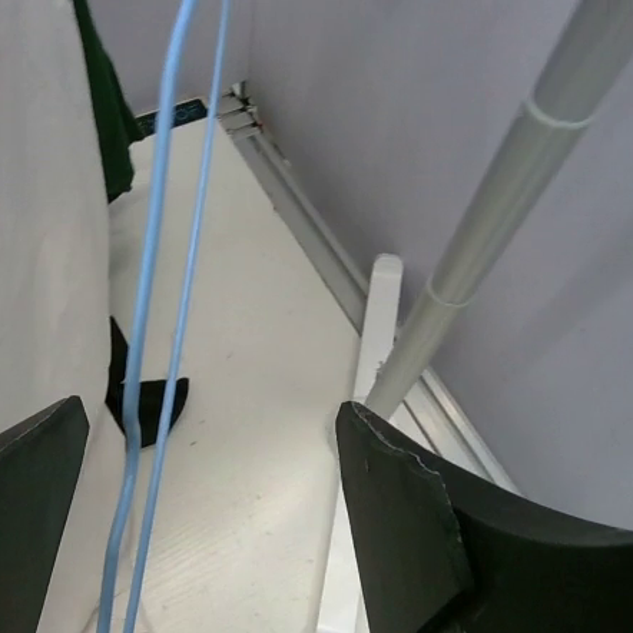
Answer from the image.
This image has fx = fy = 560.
Relative to my gripper, is the dark green sleeve at (116,128) on the left or the right?
My answer: left.
Give the along-axis distance from the fingertip plane to the dark green sleeve at (116,128).
Approximately 339 mm.
